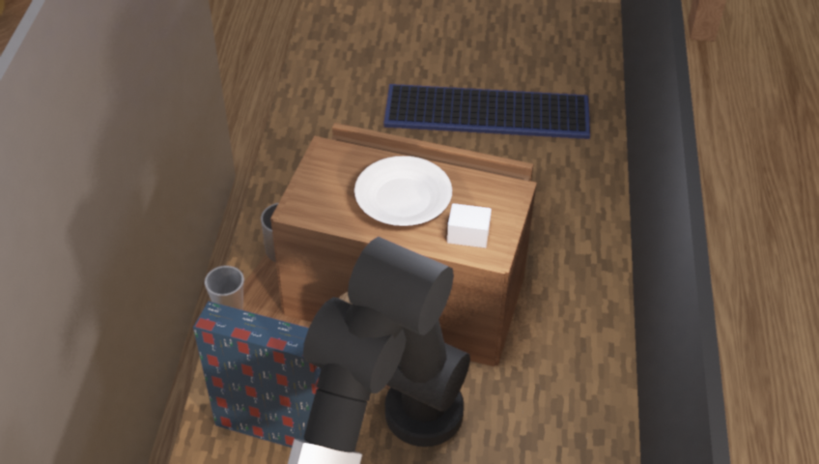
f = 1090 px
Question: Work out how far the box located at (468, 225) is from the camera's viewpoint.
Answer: 1.73 m.

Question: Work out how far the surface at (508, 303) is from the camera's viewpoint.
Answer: 1.83 m.

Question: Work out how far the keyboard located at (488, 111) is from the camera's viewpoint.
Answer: 2.33 m.

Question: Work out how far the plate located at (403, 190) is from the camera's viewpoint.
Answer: 1.83 m.

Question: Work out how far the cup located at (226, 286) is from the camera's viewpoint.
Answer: 1.97 m.

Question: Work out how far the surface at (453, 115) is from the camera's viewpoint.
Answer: 2.32 m.

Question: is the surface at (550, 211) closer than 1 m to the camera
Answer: No.

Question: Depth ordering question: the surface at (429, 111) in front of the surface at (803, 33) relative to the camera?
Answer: Yes.

